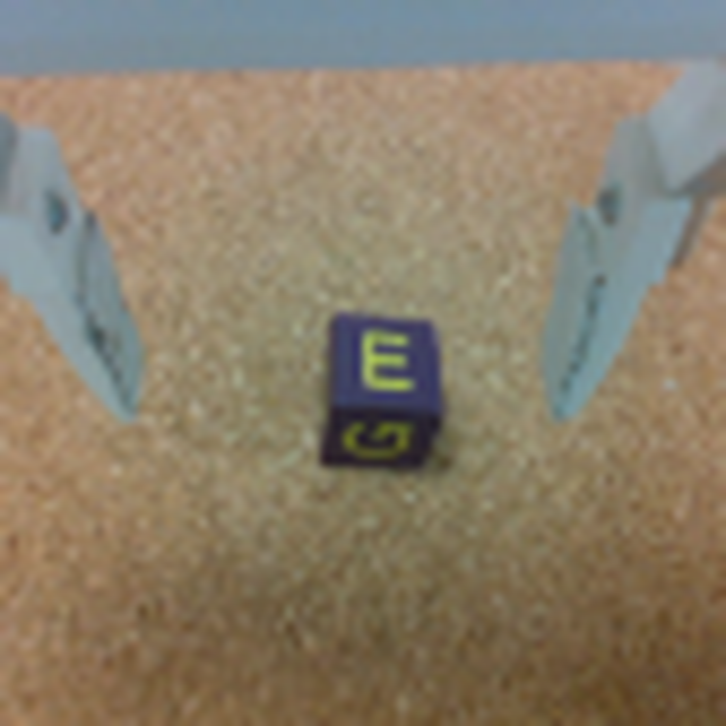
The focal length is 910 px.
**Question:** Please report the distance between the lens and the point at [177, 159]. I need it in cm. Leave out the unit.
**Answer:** 37.4

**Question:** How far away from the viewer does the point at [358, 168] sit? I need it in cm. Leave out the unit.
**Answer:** 39.0

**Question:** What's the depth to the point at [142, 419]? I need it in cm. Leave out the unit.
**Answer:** 29.6

